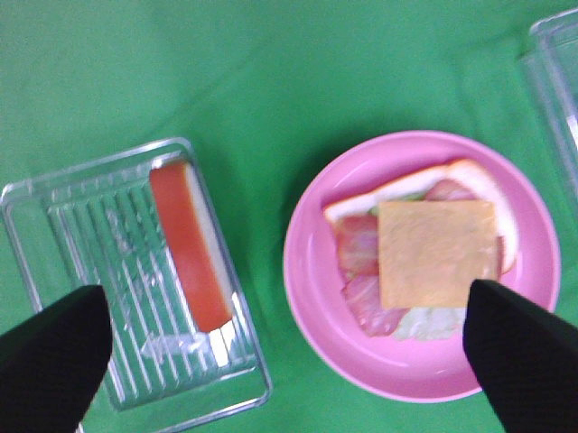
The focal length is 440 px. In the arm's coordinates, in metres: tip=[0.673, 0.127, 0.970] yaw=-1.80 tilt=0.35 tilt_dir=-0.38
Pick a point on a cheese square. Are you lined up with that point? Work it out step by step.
Cheese square: at (438, 245)
Spot straight below the gripper: (264, 229)
Offset right in the image ≈ 0.129 m
Offset up in the image ≈ -0.007 m
Image right, in the arm's axes = (cos(yaw), sin(yaw)) = (cos(-1.80), sin(-1.80)) = (-0.227, -0.974)
Image up, in the arm's axes = (-sin(yaw), cos(yaw)) = (0.974, -0.227)
Move = offset right · image right + offset up · image up = 0.129 · (-0.227, -0.974) + (-0.007) · (0.974, -0.227) = (-0.036, -0.124) m
Target = tip + move = (0.673, 0.127) + (-0.036, -0.124) = (0.637, 0.003) m
Length of the move = √((-0.036)² + (-0.124)²) = 0.129 m
Lined up (within 0.02 m)? 0.129 ≥ 0.02, so no
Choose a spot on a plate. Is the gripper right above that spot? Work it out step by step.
Plate: at (408, 370)
Spot straight below the gripper: (264, 229)
Offset right in the image ≈ 0.113 m
Offset up in the image ≈ -0.105 m
Image right, in the arm's axes = (cos(yaw), sin(yaw)) = (cos(-1.80), sin(-1.80)) = (-0.227, -0.974)
Image up, in the arm's axes = (-sin(yaw), cos(yaw)) = (0.974, -0.227)
Move = offset right · image right + offset up · image up = 0.113 · (-0.227, -0.974) + (-0.105) · (0.974, -0.227) = (-0.128, -0.086) m
Target = tip + move = (0.673, 0.127) + (-0.128, -0.086) = (0.545, 0.041) m
Length of the move = √((-0.128)² + (-0.086)²) = 0.154 m
Lined up (within 0.02 m)? 0.154 ≥ 0.02, so no
